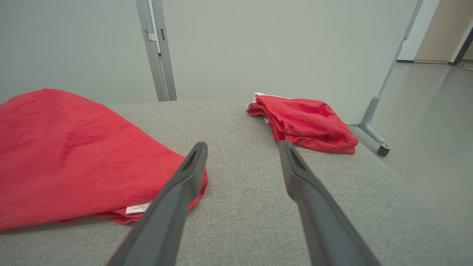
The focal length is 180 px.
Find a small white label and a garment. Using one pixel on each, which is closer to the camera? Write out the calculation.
Small white label: at (133, 210), depth ≈ 18.0 cm
Garment: at (304, 122), depth ≈ 30.1 cm
Depths: 18.0 < 30.1
Answer: small white label
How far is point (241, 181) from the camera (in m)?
0.241
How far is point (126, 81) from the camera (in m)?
0.683
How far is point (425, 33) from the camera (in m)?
2.429
